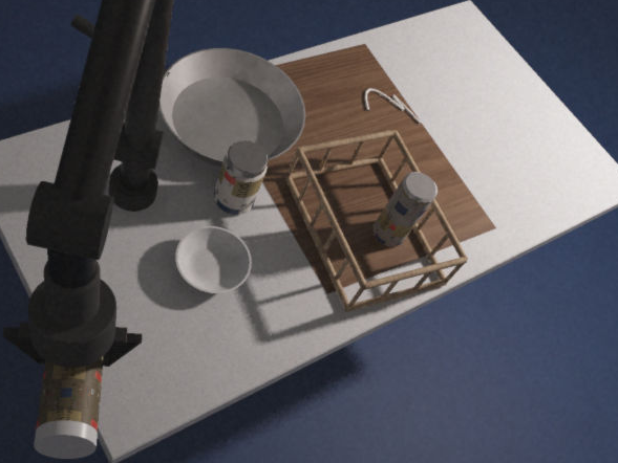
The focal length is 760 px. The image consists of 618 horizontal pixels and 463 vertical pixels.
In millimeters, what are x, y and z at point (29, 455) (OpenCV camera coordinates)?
(-579, 465, 1523)

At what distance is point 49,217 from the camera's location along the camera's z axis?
58.2 cm

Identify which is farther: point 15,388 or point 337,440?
point 337,440

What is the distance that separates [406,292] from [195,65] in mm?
508

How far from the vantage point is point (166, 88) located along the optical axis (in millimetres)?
1201

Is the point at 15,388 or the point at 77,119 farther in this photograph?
the point at 15,388

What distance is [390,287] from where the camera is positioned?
1.095 metres

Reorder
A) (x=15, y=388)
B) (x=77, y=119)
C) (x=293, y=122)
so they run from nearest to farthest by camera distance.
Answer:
(x=77, y=119) < (x=293, y=122) < (x=15, y=388)

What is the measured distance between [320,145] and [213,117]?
0.196 metres

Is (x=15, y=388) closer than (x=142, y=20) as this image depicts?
No

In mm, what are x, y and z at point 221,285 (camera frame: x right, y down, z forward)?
(-125, 77, 1073)

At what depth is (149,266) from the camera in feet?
3.492

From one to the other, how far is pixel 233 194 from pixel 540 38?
193.3cm

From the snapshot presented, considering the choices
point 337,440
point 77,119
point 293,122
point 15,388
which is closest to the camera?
point 77,119

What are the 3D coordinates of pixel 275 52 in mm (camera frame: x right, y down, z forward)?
(-104, -548, 2322)

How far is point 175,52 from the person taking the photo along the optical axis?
221.5 centimetres

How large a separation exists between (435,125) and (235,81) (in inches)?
14.32

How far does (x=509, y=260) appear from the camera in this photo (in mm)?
1261

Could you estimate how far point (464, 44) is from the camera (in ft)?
4.917

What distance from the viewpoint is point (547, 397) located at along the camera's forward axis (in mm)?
1937

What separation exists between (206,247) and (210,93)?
0.984ft

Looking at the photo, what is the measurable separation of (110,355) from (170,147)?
482mm

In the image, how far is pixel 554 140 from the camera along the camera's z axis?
1.421 meters
